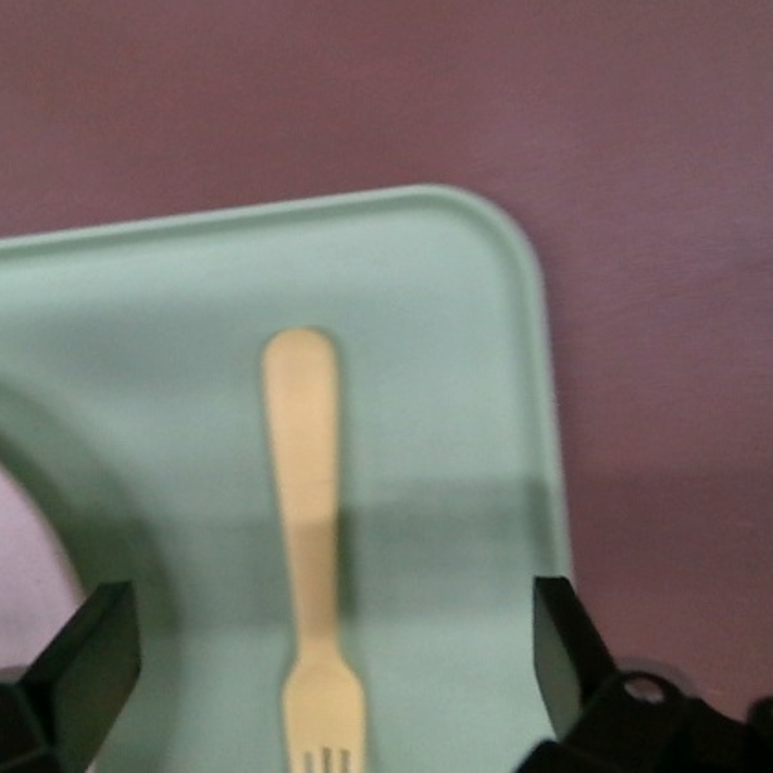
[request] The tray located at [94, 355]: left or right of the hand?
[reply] Left.
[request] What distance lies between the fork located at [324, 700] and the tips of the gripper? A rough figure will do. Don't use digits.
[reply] Three inches.
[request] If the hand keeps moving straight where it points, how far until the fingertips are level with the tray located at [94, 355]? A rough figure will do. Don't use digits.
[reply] Three inches.
